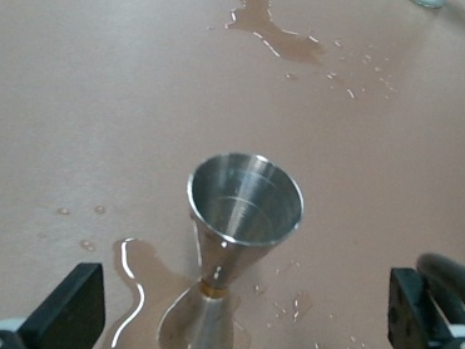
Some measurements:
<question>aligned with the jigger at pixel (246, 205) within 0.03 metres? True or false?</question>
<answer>true</answer>
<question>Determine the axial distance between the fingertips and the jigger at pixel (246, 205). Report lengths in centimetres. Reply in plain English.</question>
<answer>The approach-axis offset between the TCP and the jigger at pixel (246, 205) is 5.8 centimetres.</answer>
